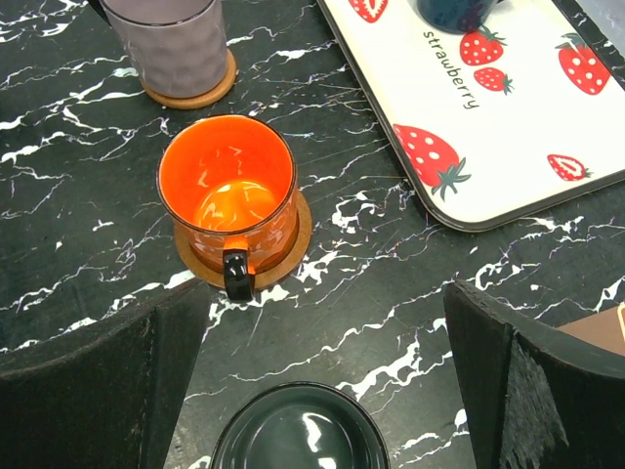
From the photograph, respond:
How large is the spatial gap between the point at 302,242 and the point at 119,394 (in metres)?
0.256

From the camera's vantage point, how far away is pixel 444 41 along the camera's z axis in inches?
17.57

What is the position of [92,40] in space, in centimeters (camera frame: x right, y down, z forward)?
(-21.6, -19.1, 43.4)

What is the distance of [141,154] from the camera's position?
1.261 feet

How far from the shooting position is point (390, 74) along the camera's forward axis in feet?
1.393

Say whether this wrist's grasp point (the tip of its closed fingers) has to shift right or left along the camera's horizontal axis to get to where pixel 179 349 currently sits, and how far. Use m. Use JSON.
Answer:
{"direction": "left", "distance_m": 0.043}

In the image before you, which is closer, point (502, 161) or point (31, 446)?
point (31, 446)

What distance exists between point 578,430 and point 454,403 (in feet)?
0.886

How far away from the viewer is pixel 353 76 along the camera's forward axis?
0.427 metres

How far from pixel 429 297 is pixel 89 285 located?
0.266 m

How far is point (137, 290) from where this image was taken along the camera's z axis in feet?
1.105

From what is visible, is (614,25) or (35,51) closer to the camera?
(35,51)

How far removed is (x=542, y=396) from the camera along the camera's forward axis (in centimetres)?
7.5

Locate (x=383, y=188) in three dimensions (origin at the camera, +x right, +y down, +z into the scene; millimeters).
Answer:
(64, -42, 377)

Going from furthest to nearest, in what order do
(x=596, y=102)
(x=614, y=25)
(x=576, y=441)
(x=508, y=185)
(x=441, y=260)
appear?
(x=614, y=25) > (x=596, y=102) > (x=508, y=185) > (x=441, y=260) > (x=576, y=441)

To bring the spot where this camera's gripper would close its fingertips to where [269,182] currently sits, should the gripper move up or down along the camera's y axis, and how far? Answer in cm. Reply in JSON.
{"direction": "up", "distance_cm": 6.0}

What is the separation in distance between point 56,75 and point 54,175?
0.360ft

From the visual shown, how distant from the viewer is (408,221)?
36.5cm

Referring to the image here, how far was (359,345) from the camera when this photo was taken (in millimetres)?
323

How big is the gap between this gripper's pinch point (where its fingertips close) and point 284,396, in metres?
0.174

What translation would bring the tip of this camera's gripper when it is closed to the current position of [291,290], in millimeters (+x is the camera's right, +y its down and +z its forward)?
(-20, 25, 190)

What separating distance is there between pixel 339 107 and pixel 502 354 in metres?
0.352

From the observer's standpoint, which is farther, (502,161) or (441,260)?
(502,161)

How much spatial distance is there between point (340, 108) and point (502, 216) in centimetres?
18.2

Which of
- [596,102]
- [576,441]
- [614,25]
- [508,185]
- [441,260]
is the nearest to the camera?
[576,441]

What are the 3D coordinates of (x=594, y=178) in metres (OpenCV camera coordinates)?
(0.270, -0.054, 0.384)

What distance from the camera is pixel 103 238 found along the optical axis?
0.353m
